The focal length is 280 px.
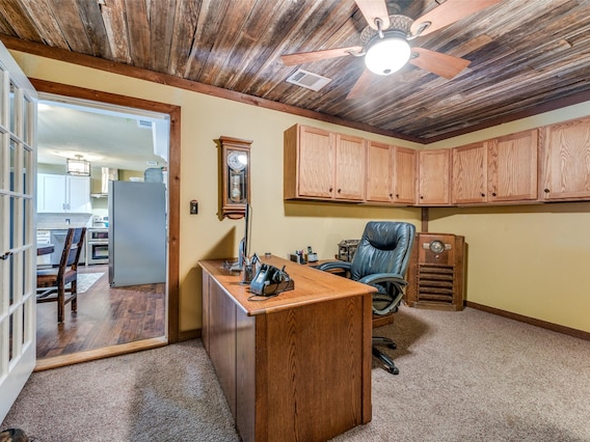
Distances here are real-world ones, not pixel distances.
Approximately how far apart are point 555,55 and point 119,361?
407 cm

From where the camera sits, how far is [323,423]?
1.40 metres

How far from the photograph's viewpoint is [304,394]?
1348mm

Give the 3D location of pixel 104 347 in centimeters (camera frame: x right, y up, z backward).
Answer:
(-163, -108, -241)

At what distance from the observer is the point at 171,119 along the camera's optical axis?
99.5 inches

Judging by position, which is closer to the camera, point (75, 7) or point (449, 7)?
point (449, 7)

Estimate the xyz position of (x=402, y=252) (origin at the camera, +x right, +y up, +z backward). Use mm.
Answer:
(892, -261, -2250)

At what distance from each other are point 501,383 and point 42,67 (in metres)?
4.05

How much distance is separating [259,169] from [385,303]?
1.82 m

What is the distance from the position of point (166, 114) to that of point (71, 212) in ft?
19.7

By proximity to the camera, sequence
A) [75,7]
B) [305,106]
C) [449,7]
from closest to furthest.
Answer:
[449,7]
[75,7]
[305,106]

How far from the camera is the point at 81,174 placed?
6.44 meters

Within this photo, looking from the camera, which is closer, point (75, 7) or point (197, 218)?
point (75, 7)

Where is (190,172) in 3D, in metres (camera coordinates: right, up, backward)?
(-0.97, 0.45, -2.61)

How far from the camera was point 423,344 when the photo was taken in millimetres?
2468

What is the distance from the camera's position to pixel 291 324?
132cm

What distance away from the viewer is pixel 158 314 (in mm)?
3225

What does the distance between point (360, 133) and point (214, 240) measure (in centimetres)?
234

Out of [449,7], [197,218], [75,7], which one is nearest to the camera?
[449,7]

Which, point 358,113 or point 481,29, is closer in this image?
point 481,29

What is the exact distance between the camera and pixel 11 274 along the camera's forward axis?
1766mm

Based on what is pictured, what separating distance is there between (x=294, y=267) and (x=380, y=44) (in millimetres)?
1635

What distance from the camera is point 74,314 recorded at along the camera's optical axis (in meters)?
3.19
